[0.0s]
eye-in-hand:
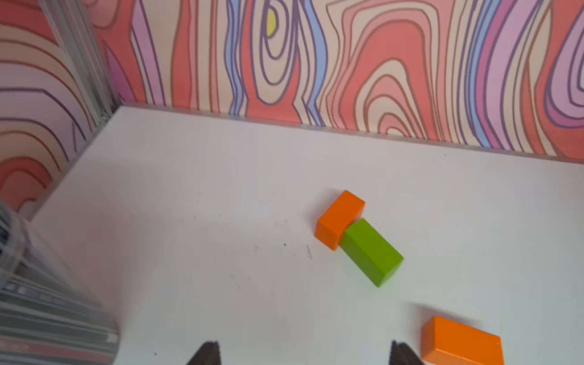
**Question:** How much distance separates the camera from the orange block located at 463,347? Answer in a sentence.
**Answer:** The camera depth at the orange block located at 463,347 is 9.7 in.

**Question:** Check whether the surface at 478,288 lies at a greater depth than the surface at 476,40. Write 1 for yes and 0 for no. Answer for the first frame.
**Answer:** 0

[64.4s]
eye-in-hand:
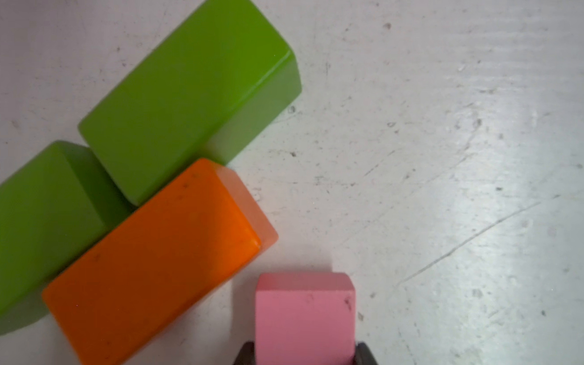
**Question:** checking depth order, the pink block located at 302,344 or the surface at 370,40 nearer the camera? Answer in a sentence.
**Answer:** Comparing the pink block located at 302,344 and the surface at 370,40, the smaller distance from the camera belongs to the pink block located at 302,344.

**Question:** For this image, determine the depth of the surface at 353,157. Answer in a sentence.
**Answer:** Along the camera's viewing axis, the surface at 353,157 is 4.2 in out.

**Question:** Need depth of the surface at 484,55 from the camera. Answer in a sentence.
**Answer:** The surface at 484,55 has a depth from the camera of 4.1 in.

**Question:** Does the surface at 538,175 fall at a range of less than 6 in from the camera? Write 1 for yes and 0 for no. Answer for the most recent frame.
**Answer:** 1

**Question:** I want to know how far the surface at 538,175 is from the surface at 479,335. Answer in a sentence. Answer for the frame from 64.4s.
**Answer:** The vector from the surface at 538,175 to the surface at 479,335 has a length of 2.2 in.

